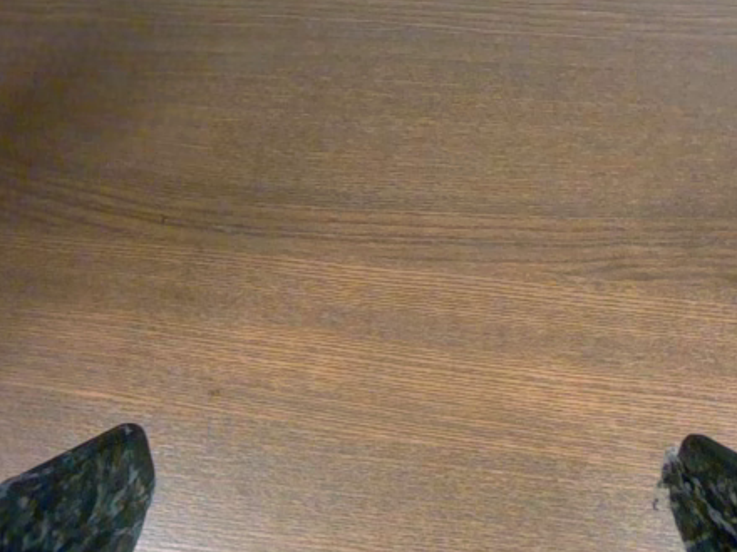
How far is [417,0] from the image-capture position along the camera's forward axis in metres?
0.392

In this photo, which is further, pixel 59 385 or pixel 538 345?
pixel 59 385

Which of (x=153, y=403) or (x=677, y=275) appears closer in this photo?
(x=677, y=275)

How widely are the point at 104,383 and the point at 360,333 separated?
0.155m

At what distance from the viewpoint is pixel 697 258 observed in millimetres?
292

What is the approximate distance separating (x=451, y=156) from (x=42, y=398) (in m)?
0.287

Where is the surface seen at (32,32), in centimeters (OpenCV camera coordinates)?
(-26.4, -19.3, 45.2)

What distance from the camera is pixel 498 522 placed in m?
0.270

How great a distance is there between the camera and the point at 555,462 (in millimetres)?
273

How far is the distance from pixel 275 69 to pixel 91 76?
0.471 feet

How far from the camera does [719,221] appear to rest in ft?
0.971

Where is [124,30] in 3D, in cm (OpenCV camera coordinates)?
(-18.7, -19.0, 43.5)

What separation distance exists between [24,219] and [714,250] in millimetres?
441

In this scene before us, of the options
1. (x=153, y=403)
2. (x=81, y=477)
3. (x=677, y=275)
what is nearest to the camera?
(x=81, y=477)

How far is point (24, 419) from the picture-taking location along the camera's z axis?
1.115 ft

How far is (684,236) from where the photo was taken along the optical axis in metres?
0.297

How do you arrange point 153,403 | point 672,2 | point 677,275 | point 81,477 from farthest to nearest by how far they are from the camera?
point 672,2, point 153,403, point 677,275, point 81,477

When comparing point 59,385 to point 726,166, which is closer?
point 726,166

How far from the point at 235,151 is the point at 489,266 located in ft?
0.621

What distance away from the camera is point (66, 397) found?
340 millimetres

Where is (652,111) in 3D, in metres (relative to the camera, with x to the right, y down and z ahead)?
(0.181, -0.105, 0.327)

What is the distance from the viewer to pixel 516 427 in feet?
0.928

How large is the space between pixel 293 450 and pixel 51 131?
29.6 cm
